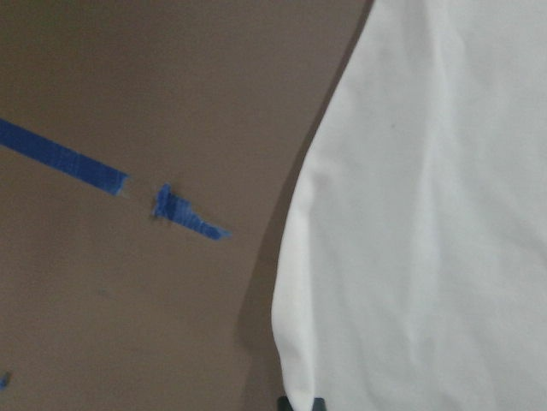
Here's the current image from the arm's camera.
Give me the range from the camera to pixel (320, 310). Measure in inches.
6.5 inches
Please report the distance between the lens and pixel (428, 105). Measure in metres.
0.159 metres
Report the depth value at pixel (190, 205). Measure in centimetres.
16.7 centimetres
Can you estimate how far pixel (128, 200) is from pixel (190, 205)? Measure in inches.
1.0 inches
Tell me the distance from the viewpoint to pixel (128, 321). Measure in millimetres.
169 millimetres
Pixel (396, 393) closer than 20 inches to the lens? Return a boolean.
True
